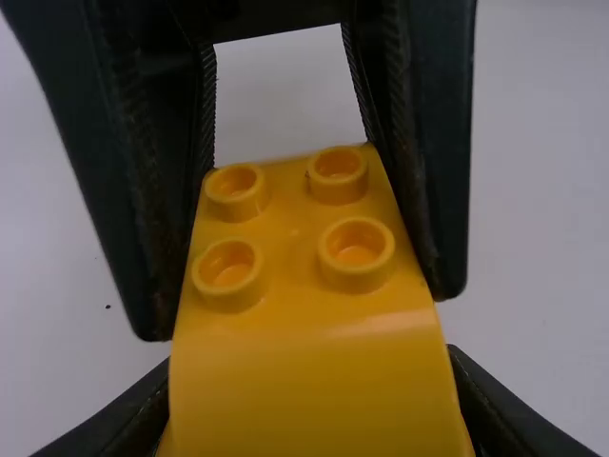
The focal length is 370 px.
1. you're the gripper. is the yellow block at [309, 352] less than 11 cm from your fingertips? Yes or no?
yes
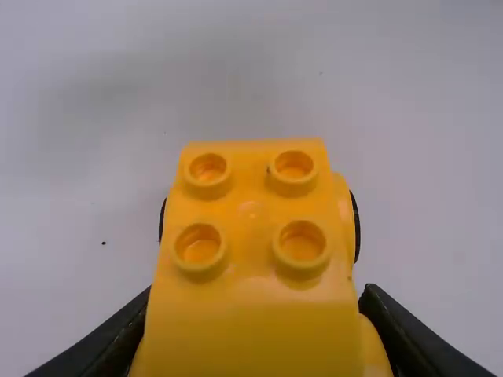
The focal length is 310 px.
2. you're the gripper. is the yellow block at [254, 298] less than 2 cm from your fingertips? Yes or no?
no
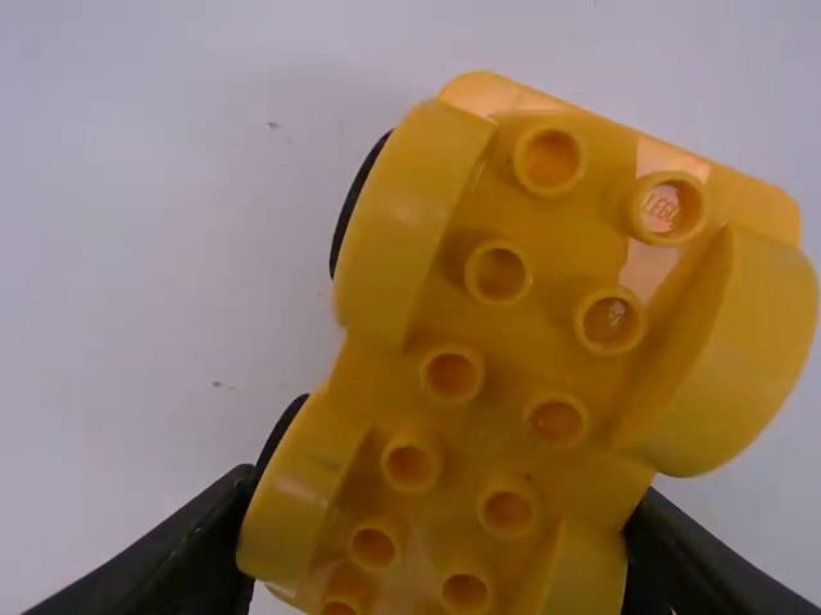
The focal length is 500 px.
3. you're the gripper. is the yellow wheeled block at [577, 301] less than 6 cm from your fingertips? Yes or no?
yes
